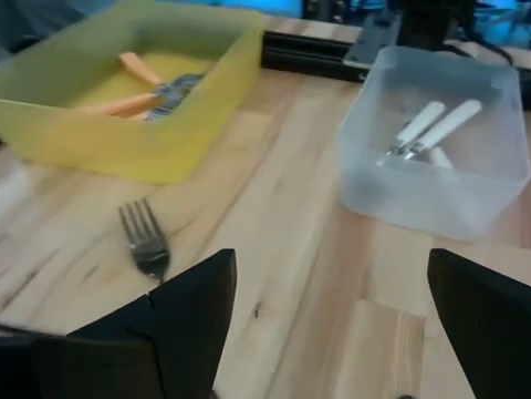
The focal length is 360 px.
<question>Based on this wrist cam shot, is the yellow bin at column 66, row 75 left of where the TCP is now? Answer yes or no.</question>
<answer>Yes</answer>
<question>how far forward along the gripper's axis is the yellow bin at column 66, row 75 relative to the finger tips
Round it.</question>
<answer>Still 12 in.</answer>
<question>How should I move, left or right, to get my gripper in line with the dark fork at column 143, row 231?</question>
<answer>Left, as far as I can tell.</answer>
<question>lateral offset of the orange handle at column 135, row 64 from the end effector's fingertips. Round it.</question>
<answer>8 in left, roughly.</answer>
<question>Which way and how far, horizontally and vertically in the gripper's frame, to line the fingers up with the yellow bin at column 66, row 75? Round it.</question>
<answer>The gripper should go 10 in left and 2 in up.</answer>
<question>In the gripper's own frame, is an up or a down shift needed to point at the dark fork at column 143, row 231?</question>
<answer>For pointing at the dark fork at column 143, row 231, the required vertical shift in the tool frame is down.</answer>
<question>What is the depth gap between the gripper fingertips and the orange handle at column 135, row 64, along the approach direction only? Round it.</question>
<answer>Looks like 14 in.</answer>
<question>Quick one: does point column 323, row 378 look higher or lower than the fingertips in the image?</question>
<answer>Point column 323, row 378 is lower in the image.</answer>
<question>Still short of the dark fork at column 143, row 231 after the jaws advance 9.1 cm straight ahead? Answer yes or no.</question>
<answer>Yes</answer>
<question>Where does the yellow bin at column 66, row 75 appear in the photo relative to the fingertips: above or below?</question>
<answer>In the photo, the yellow bin at column 66, row 75 is above the fingertips.</answer>
